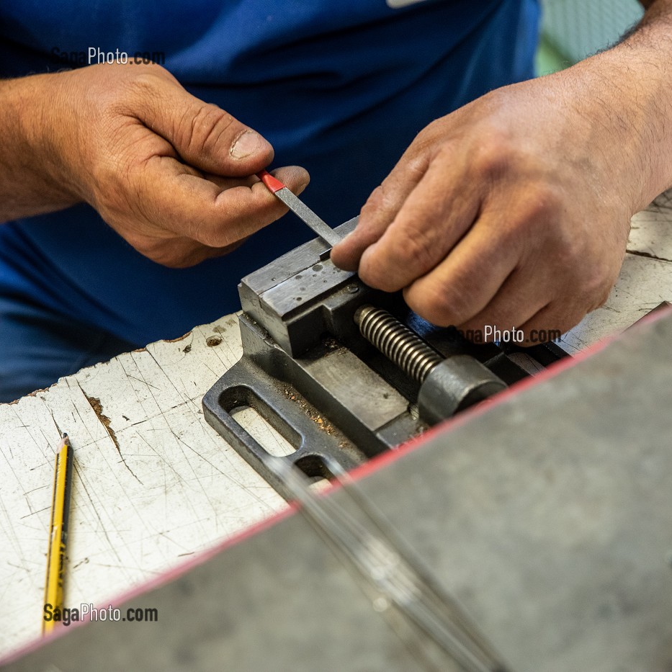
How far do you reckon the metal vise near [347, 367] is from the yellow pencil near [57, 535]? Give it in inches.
8.2 inches
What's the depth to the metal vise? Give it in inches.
38.2 inches
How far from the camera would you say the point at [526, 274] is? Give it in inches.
38.6 inches
